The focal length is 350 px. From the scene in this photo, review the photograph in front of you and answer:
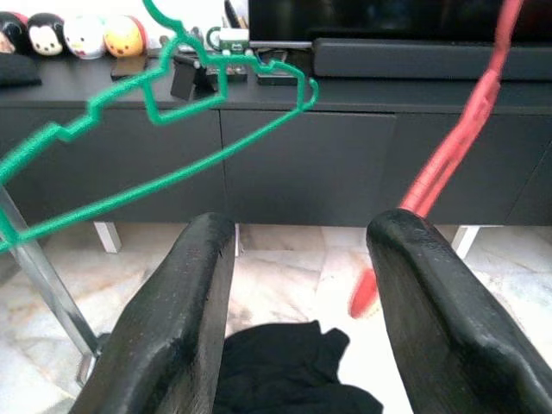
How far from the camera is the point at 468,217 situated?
36.33 inches

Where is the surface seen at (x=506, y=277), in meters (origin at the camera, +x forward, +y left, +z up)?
(1.092, -0.725, -0.229)

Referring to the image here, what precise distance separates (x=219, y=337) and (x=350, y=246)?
113.8 cm

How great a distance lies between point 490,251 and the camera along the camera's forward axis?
46.51 inches

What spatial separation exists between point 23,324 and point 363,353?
0.90 metres

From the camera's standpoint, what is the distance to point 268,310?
0.97 meters

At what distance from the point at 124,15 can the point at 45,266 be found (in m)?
0.79

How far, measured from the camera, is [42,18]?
0.93 meters

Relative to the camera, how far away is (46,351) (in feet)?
2.84

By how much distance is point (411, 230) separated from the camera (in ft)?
0.28

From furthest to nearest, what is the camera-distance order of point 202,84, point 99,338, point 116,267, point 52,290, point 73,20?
point 116,267 > point 73,20 > point 202,84 > point 99,338 > point 52,290

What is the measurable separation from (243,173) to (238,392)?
1.612ft

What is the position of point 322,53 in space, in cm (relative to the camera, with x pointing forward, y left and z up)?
(81.9, -10.3, 36.0)

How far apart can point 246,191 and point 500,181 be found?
2.073 feet

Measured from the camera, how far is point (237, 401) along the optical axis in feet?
2.44

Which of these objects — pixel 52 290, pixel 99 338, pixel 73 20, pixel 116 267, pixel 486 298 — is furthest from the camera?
pixel 116 267

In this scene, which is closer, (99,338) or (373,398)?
(99,338)

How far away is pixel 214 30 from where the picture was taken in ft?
3.21

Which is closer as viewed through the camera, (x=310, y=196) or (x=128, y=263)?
(x=310, y=196)

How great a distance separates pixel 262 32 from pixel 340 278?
0.73 metres

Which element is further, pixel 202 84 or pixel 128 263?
pixel 128 263

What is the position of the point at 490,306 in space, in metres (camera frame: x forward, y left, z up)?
(0.061, -0.037, -0.018)

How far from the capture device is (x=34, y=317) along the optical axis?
0.94 m
